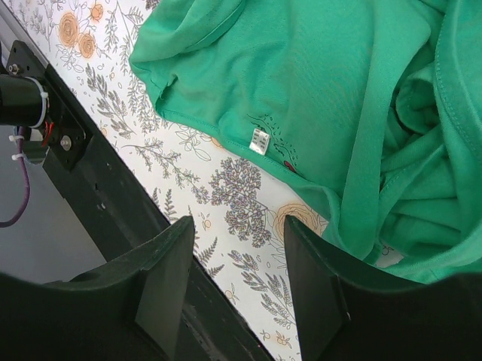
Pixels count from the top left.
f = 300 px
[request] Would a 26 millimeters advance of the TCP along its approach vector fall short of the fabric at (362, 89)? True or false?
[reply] True
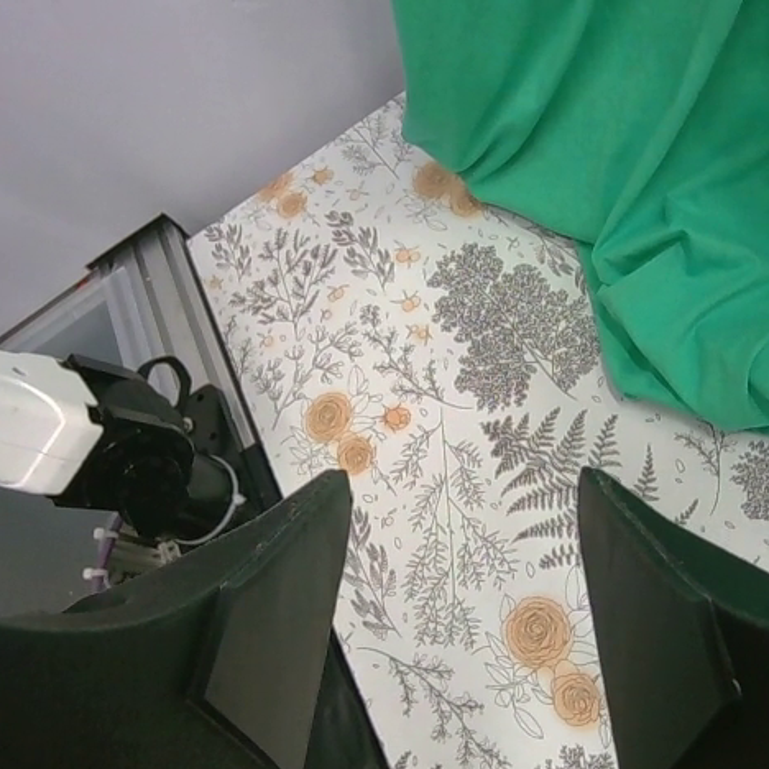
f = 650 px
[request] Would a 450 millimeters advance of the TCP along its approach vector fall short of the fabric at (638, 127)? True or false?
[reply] False
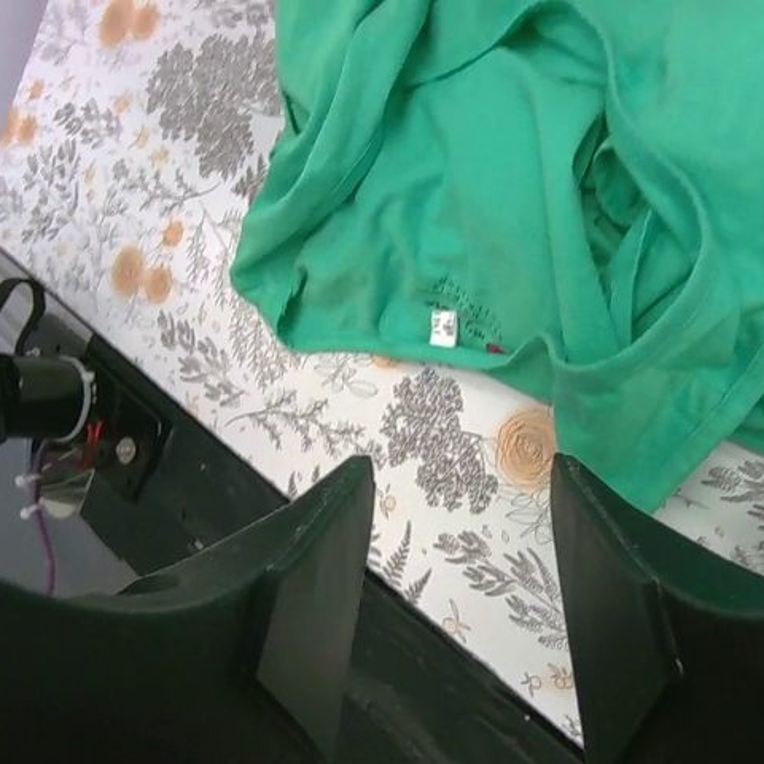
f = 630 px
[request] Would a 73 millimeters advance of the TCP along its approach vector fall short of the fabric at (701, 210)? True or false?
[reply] True
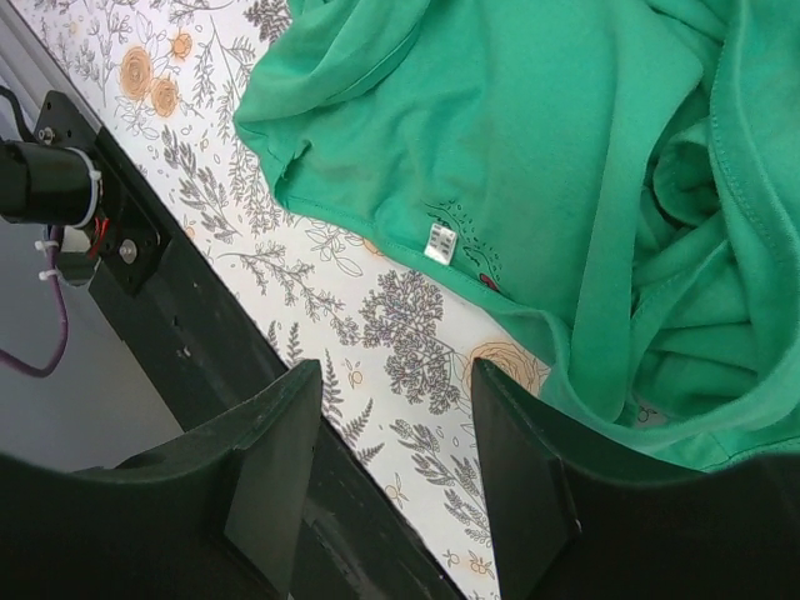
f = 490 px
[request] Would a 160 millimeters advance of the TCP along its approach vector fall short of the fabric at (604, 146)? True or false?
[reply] False
